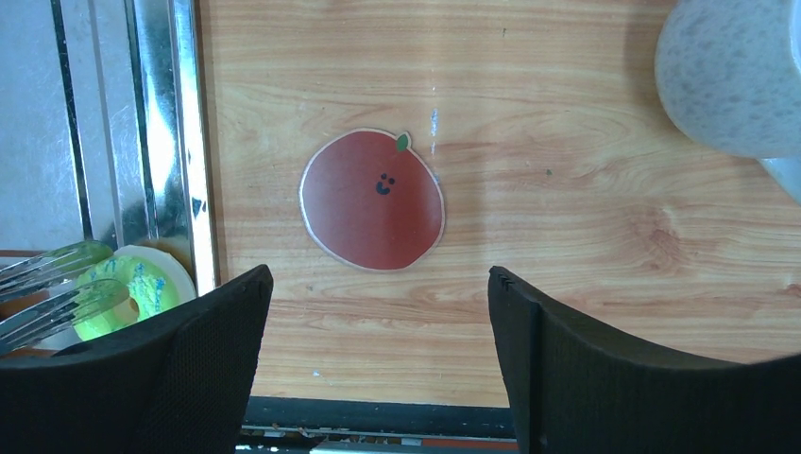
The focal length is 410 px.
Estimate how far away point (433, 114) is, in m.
0.231
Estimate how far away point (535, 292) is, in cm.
11.5
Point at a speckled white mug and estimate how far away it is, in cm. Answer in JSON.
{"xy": [729, 40], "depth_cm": 15.3}
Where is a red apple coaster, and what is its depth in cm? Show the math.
Position in the image: (371, 194)
Endpoints: (332, 141), (409, 265)
Size in pixels = √((409 − 332)² + (265 − 141)²) = 146 px
Real size ≈ 8.7 cm
Distance = focal length × real size / size in pixels = 410 × 8.7 / 146 = 24.4 cm
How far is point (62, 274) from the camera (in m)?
0.258
